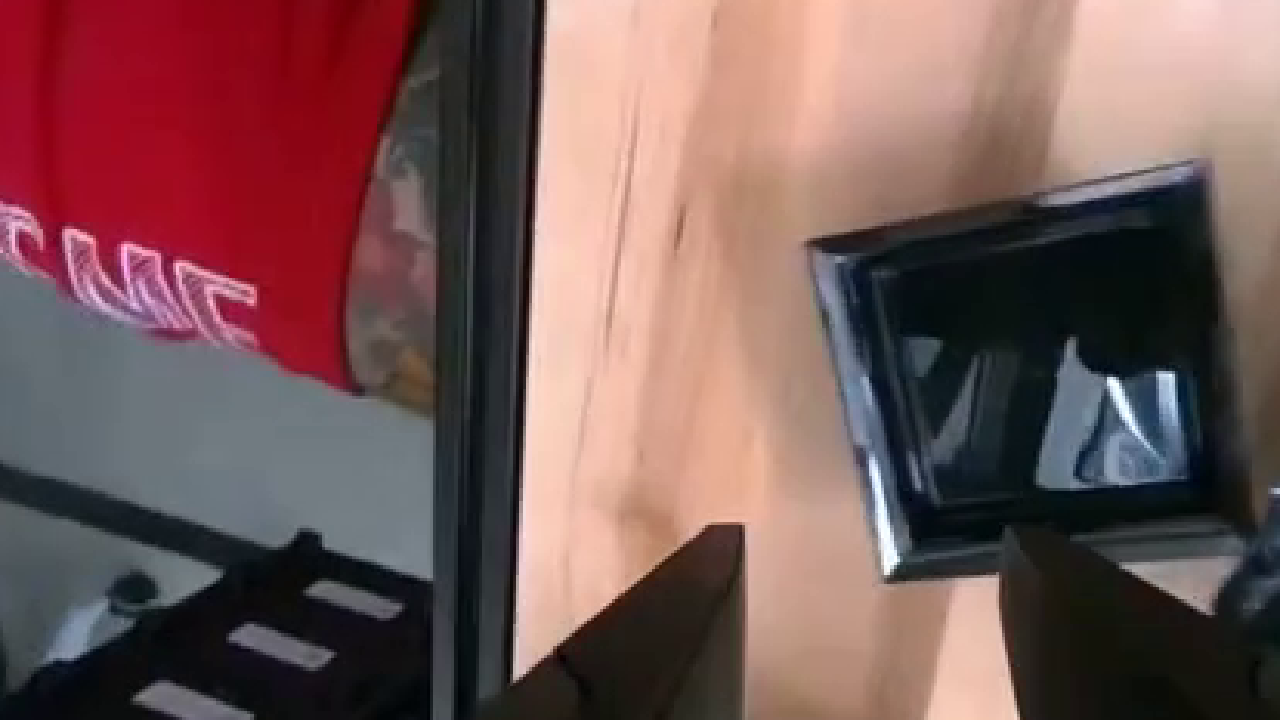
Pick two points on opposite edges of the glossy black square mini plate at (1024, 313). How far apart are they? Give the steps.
Real size ≈ 6.4 cm
Edges: (844, 408), (1227, 355)
Size in the image = √((1227 − 844)² + (408 − 355)²) = 387 px
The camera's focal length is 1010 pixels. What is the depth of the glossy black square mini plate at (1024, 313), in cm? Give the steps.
Distance from the camera = focal length × real size ÷ size in the image = 1010 × 6.4 ÷ 387 = 16.7 cm
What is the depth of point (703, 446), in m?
0.20
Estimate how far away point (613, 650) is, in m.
0.07
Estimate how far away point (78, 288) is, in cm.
41.1
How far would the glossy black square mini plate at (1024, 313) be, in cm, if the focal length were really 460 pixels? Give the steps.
Distance from the camera = focal length × real size ÷ size in the image = 460 × 6.4 ÷ 387 = 7.6 cm
